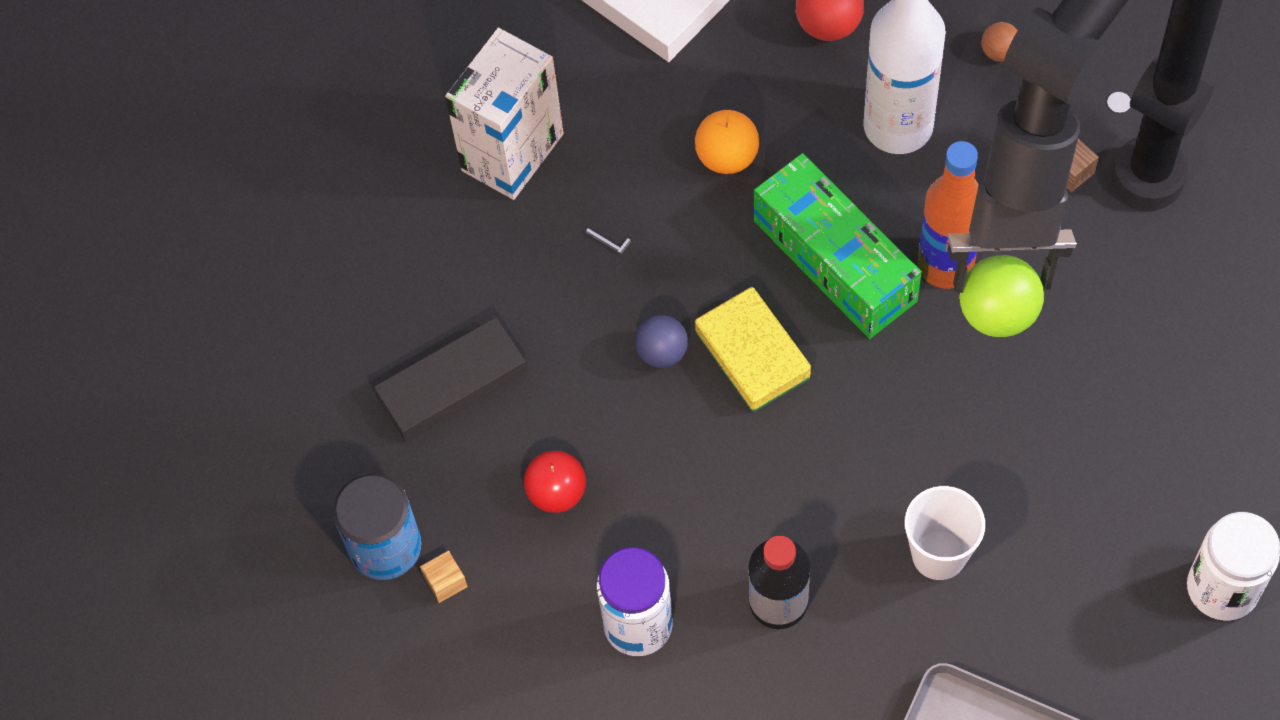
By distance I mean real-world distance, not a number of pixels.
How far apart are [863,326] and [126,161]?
0.828 m

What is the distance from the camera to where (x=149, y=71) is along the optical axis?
277.2cm

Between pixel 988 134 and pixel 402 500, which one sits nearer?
pixel 402 500

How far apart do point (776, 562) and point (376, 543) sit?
1.279ft

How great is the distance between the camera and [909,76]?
2542 mm

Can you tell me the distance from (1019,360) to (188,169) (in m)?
0.922

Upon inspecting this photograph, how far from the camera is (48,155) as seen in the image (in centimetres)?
273.1

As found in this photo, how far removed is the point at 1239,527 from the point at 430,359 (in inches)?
32.71

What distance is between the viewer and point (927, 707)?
242.1 centimetres

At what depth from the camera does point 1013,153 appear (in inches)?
83.41

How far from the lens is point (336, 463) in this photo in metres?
2.561

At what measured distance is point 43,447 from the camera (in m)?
2.583

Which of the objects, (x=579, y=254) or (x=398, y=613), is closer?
(x=398, y=613)

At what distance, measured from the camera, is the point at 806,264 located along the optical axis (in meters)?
2.608

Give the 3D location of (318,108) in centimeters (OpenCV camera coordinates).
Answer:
(-35.5, -27.8, 274.2)

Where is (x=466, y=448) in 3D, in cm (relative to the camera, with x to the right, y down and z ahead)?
(-17.9, 9.1, 256.2)

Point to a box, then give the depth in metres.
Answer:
[505, 113], 2.544 metres
